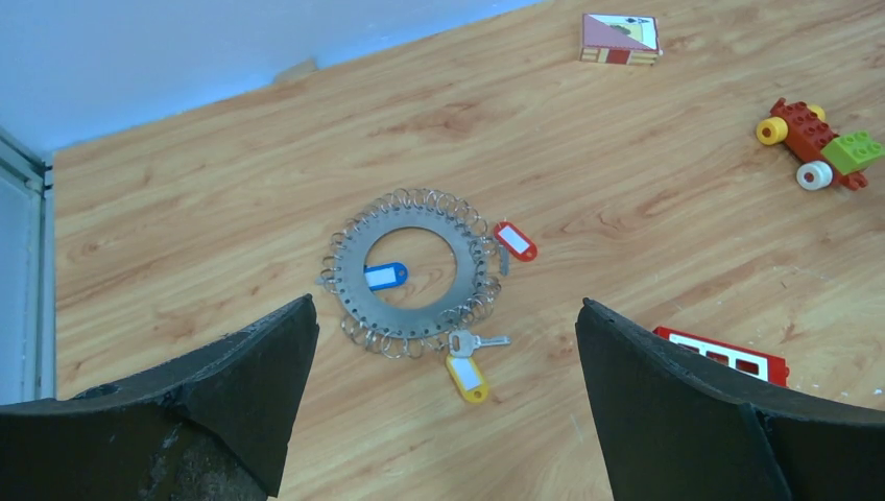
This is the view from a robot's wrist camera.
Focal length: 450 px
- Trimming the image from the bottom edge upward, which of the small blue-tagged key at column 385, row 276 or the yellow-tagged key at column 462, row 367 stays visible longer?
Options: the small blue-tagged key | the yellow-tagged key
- the small blue-tagged key
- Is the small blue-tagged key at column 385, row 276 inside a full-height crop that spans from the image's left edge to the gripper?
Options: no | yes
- yes
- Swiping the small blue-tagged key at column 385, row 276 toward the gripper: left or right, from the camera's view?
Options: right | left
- right
